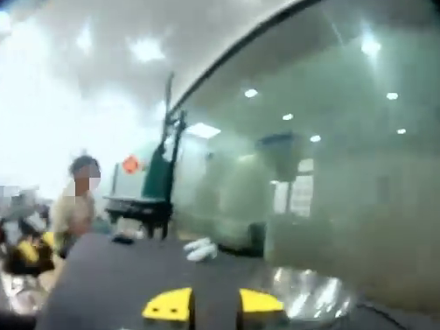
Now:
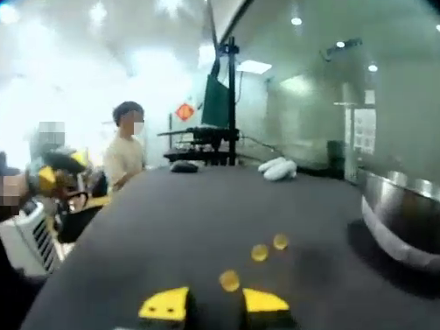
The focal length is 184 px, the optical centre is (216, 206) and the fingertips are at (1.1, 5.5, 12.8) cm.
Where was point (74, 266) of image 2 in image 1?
[51, 310]
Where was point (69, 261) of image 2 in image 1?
[46, 305]
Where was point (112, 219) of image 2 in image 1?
[72, 278]
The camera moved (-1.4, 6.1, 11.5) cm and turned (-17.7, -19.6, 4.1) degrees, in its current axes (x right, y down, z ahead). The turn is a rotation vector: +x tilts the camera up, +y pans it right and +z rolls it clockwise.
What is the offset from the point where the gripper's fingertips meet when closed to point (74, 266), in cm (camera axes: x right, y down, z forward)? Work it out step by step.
Same point in image 1: (51, 310)
Lens distortion: too large to triangulate
Estimated depth ≈ 14.1 cm
Right of the camera ≈ -14.7 cm
Down from the camera ≈ 6.3 cm
Offset = (right, down, depth) − fingertips = (-14.7, 6.3, 14.1) − (1.1, 5.5, 12.8) = (-15.8, 0.8, 1.3) cm
Between the fingers? no
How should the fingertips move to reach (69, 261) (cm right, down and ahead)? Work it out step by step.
Same point in image 1: (46, 305)
Lens distortion: too large to triangulate
Estimated depth ≈ 14.8 cm
Right of the camera ≈ -16.2 cm
Down from the camera ≈ 6.1 cm
Offset = (right, down, depth) − fingertips = (-16.2, 6.1, 14.8) − (1.1, 5.5, 12.8) = (-17.3, 0.6, 2.0) cm
Between the fingers? no
